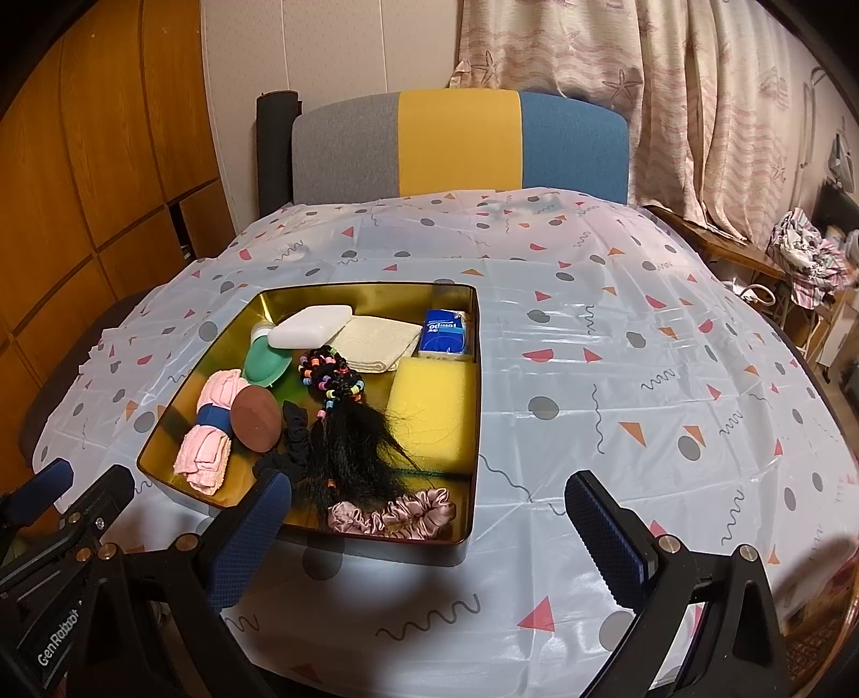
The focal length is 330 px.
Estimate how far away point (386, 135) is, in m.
0.825
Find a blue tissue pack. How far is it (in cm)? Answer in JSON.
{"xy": [444, 333], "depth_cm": 32.8}
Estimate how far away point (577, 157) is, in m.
0.793
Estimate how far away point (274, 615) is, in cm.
16.7
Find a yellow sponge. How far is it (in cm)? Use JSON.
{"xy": [432, 408], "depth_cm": 25.1}
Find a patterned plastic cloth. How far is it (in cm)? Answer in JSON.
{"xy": [645, 349], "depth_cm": 36.2}
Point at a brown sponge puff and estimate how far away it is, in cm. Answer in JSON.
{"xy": [256, 417], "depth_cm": 24.5}
